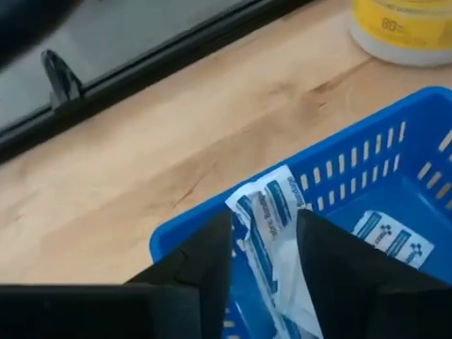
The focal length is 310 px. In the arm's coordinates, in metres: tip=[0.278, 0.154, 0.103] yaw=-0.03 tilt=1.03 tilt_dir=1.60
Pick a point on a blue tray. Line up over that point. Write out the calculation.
Blue tray: pixel (425, 169)
Spot straight below the gripper: (269, 267)
Error right in the picture ~ 0.089 m
Error up in the picture ~ 0.052 m
Picture right, in the arm's axes = (cos(yaw), sin(yaw)) = (cos(-0.03), sin(-0.03)) = (1.000, -0.030)
Picture up, in the arm's axes = (-sin(yaw), cos(yaw)) = (0.030, 1.000)
Move = error right * picture right + error up * picture up = 0.089 * (1.000, -0.030) + 0.052 * (0.030, 1.000) = (0.091, 0.049) m
New position = tip + move = (0.278, 0.154) + (0.091, 0.049) = (0.369, 0.203) m
Length of the move = sqrt(0.091**2 + 0.049**2) = 0.103 m
Lined up to begin with (within 0.02 m)? 0.103 >= 0.02, so no
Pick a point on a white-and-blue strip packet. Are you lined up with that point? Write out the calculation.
White-and-blue strip packet: pixel (266, 212)
Spot straight below the gripper: (269, 267)
Error right in the picture ~ 0.000 m
Error up in the picture ~ 0.019 m
Picture right, in the arm's axes = (cos(yaw), sin(yaw)) = (cos(-0.03), sin(-0.03)) = (1.000, -0.030)
Picture up, in the arm's axes = (-sin(yaw), cos(yaw)) = (0.030, 1.000)
Move = error right * picture right + error up * picture up = 0.000 * (1.000, -0.030) + 0.019 * (0.030, 1.000) = (0.001, 0.019) m
New position = tip + move = (0.278, 0.154) + (0.001, 0.019) = (0.279, 0.173) m
Length of the move = sqrt(0.001**2 + 0.019**2) = 0.019 m
Lined up (within 0.02 m)? 0.019 < 0.02, so yes
